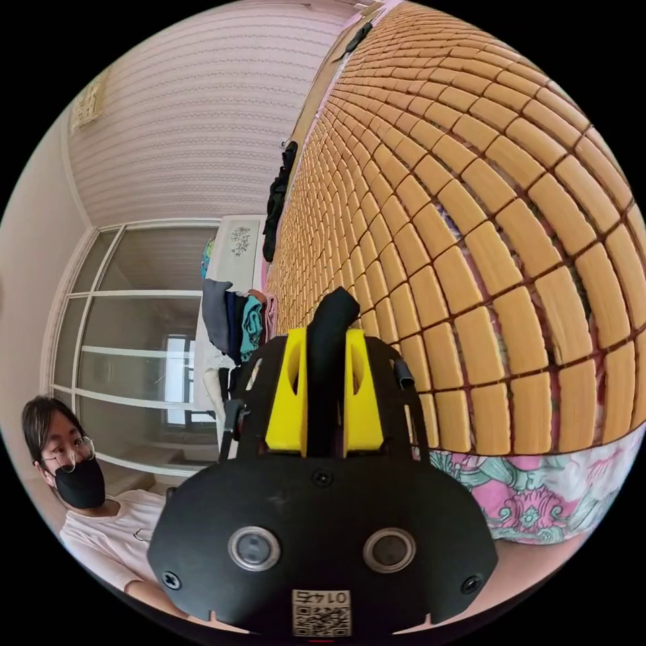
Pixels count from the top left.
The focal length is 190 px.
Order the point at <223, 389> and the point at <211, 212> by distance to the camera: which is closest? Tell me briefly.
The point at <223, 389> is in front.
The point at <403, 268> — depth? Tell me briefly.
Depth: 131 mm.
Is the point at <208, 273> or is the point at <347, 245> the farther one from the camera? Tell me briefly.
The point at <208, 273> is farther.
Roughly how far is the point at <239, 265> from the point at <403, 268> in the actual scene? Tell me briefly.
About 1490 mm apart.
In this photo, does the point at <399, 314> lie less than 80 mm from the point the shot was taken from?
no
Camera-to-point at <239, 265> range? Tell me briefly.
Depth: 1359 mm.
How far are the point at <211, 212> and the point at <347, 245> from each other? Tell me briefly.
Roughly 1876 mm.
